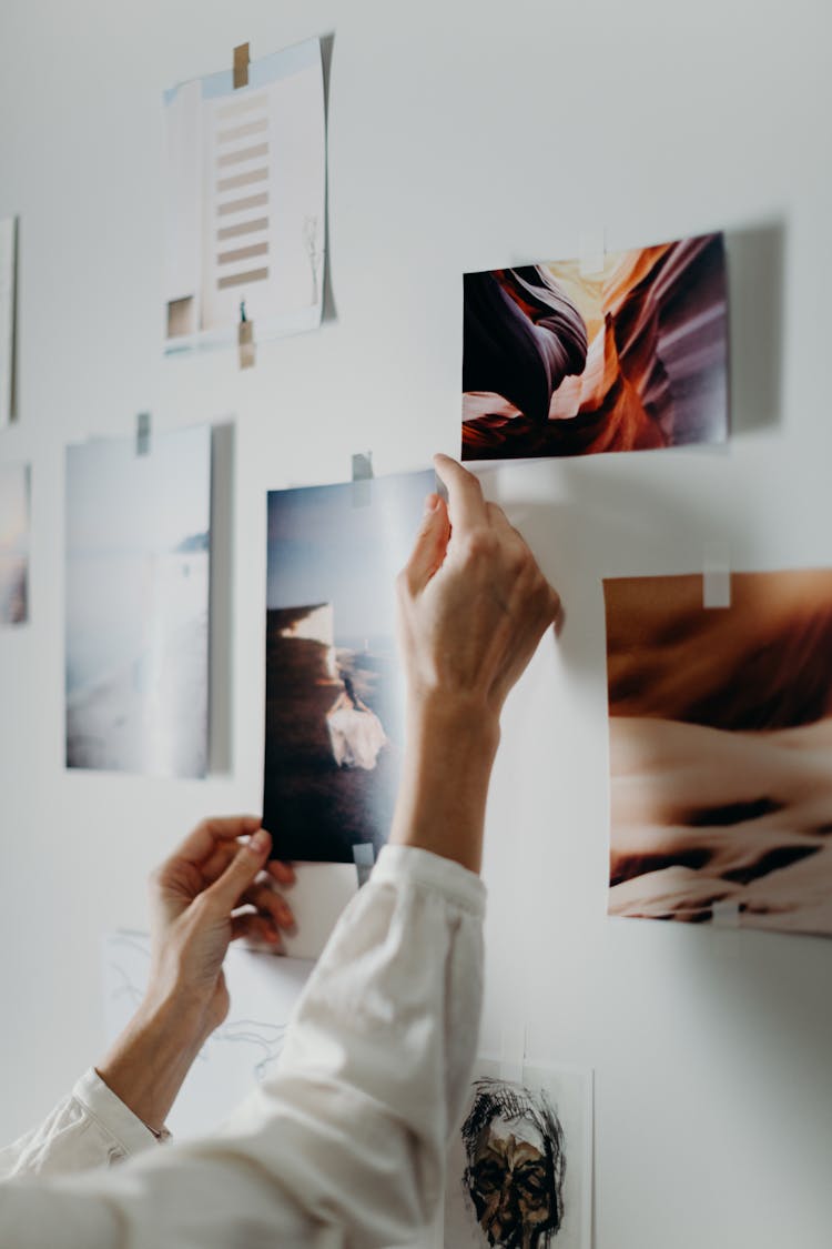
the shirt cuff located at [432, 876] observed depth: 46.8 inches
